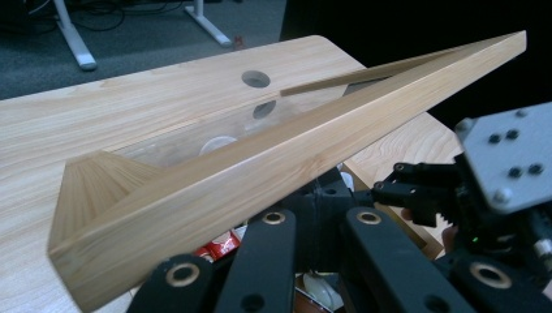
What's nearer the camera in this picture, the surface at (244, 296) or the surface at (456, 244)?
surface at (244, 296)
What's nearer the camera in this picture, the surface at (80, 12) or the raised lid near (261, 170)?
raised lid near (261, 170)
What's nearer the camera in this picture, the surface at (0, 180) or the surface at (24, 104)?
surface at (0, 180)
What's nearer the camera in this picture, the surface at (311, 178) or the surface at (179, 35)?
surface at (311, 178)
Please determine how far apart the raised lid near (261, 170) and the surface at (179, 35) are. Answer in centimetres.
196.0
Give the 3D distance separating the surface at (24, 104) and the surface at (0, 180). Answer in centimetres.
11.7
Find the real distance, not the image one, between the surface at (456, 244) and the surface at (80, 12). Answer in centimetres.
222.6
